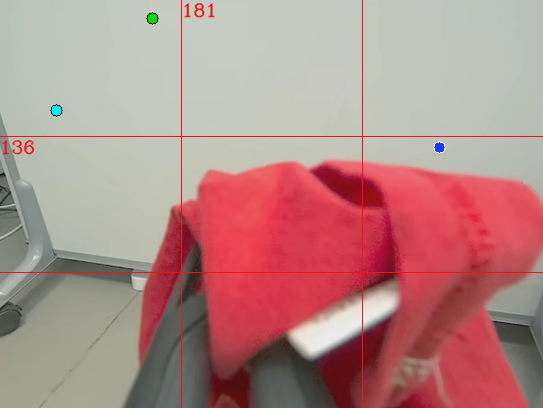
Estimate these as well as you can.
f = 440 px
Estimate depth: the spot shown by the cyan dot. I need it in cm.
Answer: 73.4 cm
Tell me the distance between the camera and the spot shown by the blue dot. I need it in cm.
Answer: 62.6 cm
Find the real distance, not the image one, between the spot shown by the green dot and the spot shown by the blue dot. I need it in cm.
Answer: 44.6 cm
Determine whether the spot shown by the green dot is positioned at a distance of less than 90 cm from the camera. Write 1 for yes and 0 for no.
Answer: 1
